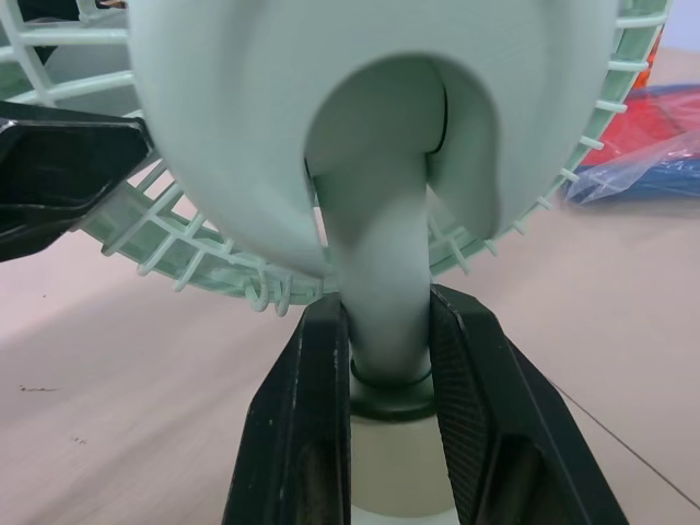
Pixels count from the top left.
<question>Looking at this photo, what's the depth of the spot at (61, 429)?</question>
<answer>Approx. 243 mm</answer>
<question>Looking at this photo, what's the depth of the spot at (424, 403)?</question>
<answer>Approx. 89 mm</answer>
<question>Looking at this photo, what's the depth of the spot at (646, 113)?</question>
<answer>Approx. 321 mm</answer>
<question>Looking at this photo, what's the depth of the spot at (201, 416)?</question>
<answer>Approx. 233 mm</answer>
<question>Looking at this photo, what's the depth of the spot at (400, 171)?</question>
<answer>Approx. 65 mm</answer>
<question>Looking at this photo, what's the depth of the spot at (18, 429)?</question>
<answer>Approx. 248 mm</answer>
